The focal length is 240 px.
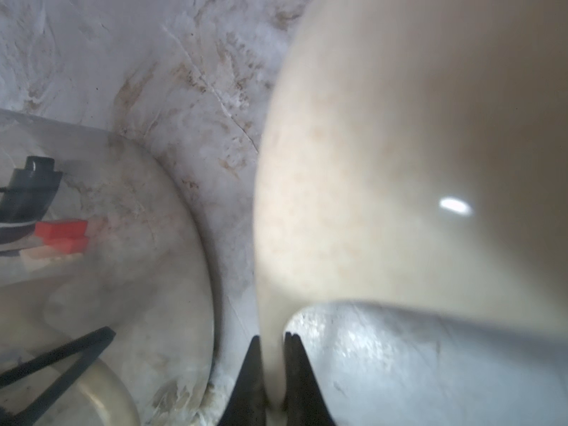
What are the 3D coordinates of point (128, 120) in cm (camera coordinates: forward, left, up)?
(18.5, 12.3, 6.8)

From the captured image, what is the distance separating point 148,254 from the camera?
4.91 inches

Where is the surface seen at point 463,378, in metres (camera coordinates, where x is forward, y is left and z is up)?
(0.105, -0.077, -0.066)

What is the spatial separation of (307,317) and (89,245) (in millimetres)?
112

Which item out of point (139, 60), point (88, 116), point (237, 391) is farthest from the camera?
point (88, 116)

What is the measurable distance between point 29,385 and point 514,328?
0.585 feet

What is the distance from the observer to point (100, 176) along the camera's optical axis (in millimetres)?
123

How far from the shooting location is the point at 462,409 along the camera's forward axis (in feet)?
0.348

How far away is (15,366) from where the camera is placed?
78 mm

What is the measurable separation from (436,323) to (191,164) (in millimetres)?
160

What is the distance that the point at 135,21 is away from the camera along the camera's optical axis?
0.173 m

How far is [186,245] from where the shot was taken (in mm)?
144

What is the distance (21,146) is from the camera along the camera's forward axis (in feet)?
0.339

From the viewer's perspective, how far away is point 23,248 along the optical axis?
8.9cm

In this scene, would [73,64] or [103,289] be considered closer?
[103,289]

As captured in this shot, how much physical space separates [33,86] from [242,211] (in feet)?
0.958

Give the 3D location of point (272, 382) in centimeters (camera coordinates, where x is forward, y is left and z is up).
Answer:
(7.1, 0.4, -4.7)

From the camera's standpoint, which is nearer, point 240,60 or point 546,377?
point 546,377

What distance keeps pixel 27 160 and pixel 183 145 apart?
7.8 centimetres

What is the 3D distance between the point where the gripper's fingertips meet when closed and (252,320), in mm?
58

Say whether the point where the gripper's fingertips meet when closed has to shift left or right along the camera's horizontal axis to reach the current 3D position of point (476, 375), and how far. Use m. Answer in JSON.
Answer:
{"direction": "right", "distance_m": 0.083}

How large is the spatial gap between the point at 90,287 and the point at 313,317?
107 millimetres

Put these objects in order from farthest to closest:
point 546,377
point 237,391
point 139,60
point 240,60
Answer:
point 139,60
point 240,60
point 546,377
point 237,391

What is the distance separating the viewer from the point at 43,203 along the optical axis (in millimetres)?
99

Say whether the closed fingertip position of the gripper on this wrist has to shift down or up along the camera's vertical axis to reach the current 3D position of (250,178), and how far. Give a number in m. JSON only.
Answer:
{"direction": "up", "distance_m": 0.069}

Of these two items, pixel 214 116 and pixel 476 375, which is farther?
pixel 214 116

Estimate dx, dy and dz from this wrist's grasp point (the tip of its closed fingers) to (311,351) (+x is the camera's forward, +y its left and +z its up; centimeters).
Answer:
(3.9, -1.7, -2.2)
